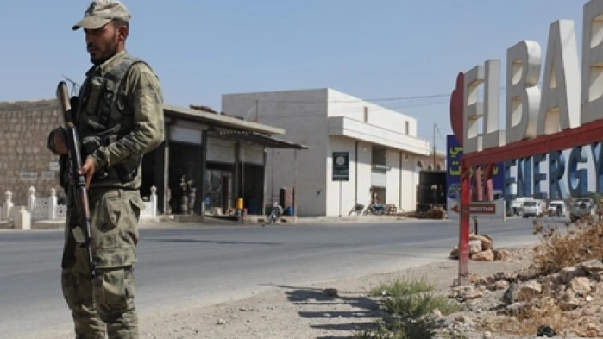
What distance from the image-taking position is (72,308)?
14.5 feet

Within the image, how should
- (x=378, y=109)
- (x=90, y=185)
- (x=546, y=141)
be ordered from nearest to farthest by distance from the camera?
(x=90, y=185), (x=546, y=141), (x=378, y=109)

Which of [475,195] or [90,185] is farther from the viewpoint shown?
[475,195]

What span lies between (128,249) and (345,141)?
52.2m

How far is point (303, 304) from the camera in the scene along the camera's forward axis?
29.0 feet

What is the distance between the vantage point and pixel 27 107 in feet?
139

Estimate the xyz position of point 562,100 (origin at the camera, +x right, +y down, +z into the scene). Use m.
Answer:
(2.25, -0.60, 7.37)

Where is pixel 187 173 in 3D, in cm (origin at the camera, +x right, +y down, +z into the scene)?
(-587, 22, 4344)

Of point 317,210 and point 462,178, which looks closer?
point 462,178

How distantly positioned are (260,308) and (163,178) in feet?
105

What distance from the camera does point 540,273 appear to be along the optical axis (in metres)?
9.98

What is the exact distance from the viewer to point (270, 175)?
189 ft

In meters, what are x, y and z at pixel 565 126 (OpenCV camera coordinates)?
(2.26, -0.37, 7.32)

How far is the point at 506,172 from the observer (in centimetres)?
917

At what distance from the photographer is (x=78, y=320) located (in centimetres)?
436

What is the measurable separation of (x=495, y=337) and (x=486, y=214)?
482 cm

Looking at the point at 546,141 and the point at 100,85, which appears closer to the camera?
the point at 100,85

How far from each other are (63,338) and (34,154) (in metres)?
36.4

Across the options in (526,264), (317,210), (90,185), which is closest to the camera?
(90,185)

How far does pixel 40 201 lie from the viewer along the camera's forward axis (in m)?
35.5

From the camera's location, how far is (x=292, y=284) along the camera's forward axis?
1139 centimetres

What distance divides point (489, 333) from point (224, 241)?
16.4m

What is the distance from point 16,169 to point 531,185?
1494 inches
